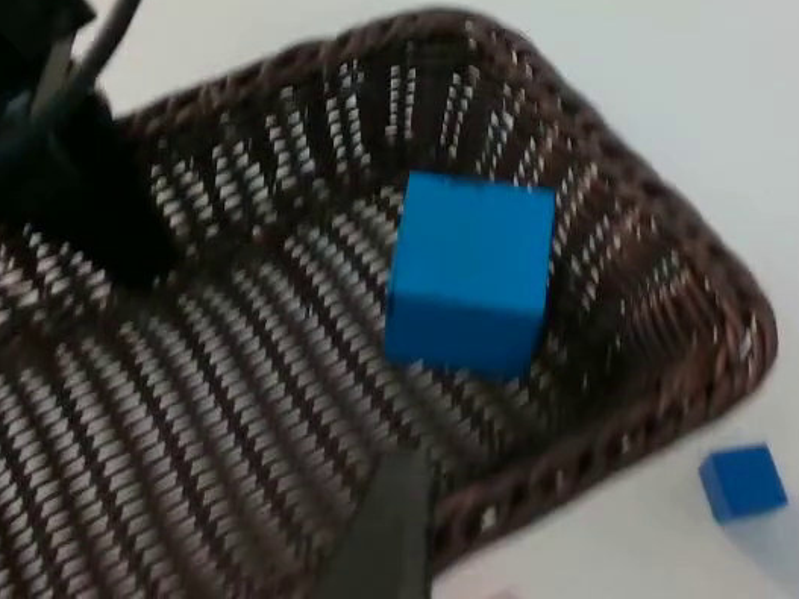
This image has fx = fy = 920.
dist the small blue block @ (742, 482) to the basket @ (249, 372): 0.24 meters
breadth of the small blue block: 0.03 meters
the small blue block depth estimate: 0.43 meters
